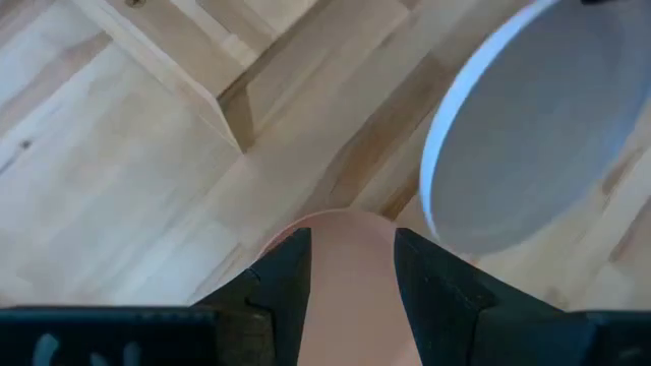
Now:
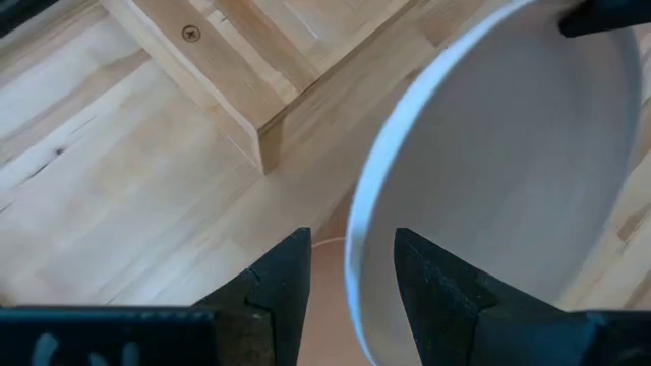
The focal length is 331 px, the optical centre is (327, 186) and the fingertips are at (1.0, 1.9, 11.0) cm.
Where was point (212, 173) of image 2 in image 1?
[189, 156]
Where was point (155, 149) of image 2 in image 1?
[129, 135]
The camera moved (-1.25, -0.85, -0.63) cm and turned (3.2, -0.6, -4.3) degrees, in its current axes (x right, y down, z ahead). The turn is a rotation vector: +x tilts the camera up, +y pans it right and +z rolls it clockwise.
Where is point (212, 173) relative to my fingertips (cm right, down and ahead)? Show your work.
Same point in image 1: (189, 156)
Lens distortion: small
Without the rotation = (189, 156) rotated by (-3.2, 0.6, 4.3) degrees = (196, 165)
Parallax in x = 196 - 212 = -16 px
Pixels from centre = 196 - 327 = -131 px
Depth = (focal length * move right - pixels from centre * move ahead) / parallax = (331 * (-1.25) - (-131) * (-0.63)) / (-16) = (-413.75 - 82.53) / (-16) = -496.28 / (-16) = 31.0 cm
Right of the camera = (x - centre x) * depth / focal length = (212 - 327) * 31.0 / 331 = -10.8 cm
Down from the camera = (y - centre y) * depth / focal length = (173 - 186) * 31.0 / 331 = -1.2 cm
From the fingertips = (right, down, depth) - fingertips = (-10.8, -1.2, 31.0) - (1.0, 1.9, 11.0) = (-11.8, -3.1, 20.0) cm
Would closing now pinch that exact spot? no
